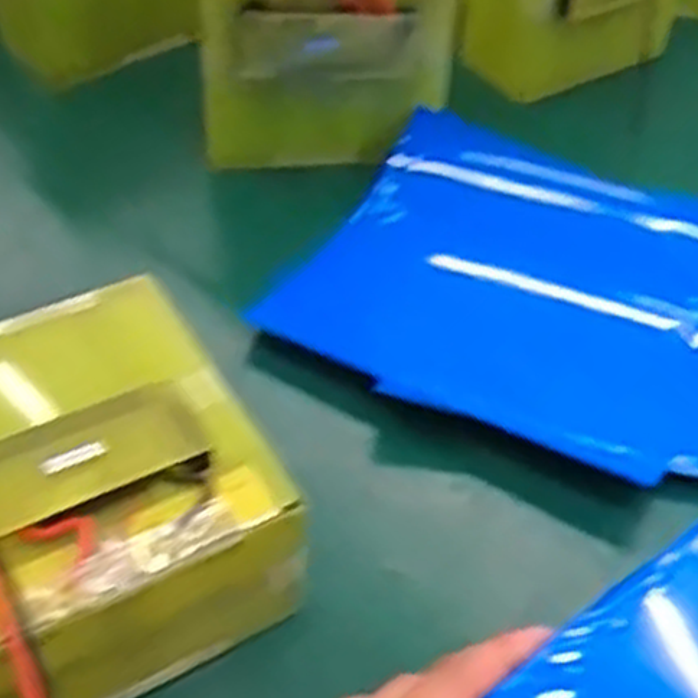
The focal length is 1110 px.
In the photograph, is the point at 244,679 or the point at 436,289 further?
the point at 436,289

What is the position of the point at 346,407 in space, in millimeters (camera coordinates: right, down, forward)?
(-1, 28, 562)

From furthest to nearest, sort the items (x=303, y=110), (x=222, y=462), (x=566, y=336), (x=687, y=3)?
(x=687, y=3) → (x=303, y=110) → (x=566, y=336) → (x=222, y=462)

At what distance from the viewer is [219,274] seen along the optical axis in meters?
0.675

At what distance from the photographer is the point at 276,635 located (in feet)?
1.566

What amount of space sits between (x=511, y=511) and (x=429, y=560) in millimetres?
45

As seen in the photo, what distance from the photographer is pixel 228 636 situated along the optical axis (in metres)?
0.452

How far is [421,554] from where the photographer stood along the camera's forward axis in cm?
50.8

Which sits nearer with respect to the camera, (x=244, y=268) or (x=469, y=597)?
(x=469, y=597)

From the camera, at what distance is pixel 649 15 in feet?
2.321

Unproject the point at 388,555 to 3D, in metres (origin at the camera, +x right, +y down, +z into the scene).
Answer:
(0.018, 0.091, 0.507)

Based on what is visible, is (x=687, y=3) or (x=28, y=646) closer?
(x=28, y=646)

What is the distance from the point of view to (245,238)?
675mm

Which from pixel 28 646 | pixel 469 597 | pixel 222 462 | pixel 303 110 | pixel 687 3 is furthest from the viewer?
pixel 687 3

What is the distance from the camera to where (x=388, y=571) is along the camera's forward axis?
502 millimetres

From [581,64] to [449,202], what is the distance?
18.9 cm

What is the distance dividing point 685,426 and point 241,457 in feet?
0.751

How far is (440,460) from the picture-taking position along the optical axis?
1.785 ft

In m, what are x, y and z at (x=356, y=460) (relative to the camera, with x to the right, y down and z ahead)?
(0.004, 0.052, 0.541)

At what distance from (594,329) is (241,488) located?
23.6 centimetres

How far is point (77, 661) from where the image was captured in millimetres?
412

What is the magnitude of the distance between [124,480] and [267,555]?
0.060 meters
